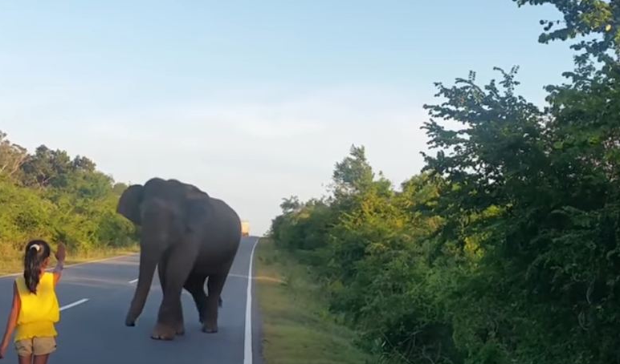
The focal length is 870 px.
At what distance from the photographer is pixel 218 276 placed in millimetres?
16140

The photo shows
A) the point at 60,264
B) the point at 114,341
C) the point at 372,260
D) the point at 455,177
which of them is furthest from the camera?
the point at 372,260

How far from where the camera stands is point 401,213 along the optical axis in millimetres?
32907

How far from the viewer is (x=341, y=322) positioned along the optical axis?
22653 mm

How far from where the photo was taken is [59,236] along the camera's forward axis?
4390 centimetres

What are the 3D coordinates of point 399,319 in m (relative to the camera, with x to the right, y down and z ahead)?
(1.83, 2.81, 17.70)

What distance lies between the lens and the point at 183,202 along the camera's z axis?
14725mm

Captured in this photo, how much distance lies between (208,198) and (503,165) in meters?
6.80

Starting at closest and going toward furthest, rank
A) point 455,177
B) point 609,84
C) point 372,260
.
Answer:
1. point 609,84
2. point 455,177
3. point 372,260

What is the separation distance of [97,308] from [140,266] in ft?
15.9

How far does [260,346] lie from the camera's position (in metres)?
13.8

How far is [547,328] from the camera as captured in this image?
10.2 m

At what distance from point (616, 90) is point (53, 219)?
126 feet

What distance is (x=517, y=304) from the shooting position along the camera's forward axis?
10524 mm

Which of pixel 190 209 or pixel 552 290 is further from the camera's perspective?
pixel 190 209

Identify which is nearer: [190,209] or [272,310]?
[190,209]

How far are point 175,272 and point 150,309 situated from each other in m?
5.41

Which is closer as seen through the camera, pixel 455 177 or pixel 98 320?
pixel 455 177

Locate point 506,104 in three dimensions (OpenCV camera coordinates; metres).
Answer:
(2.52, -1.00, 11.18)

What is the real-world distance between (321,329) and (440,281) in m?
3.20

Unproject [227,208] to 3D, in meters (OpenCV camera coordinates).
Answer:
(-1.75, 0.57, 18.46)

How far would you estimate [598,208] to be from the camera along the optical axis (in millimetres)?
9408

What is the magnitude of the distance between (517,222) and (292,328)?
809 cm
